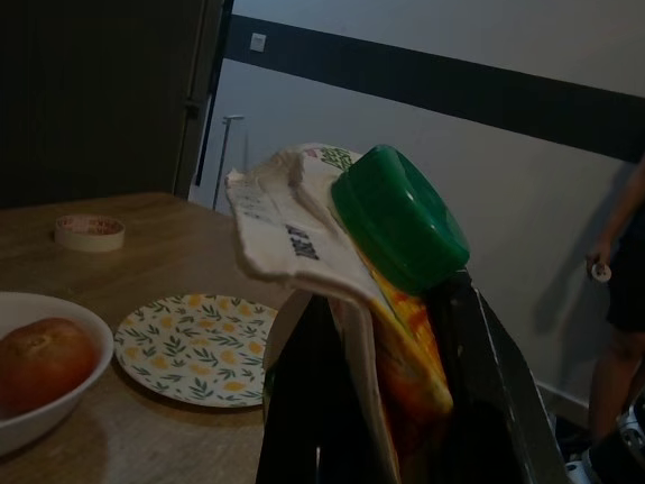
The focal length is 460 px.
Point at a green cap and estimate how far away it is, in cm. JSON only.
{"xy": [397, 220], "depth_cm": 7.1}
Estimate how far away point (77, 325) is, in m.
0.34
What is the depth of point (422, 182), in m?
0.08
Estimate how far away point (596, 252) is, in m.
1.27
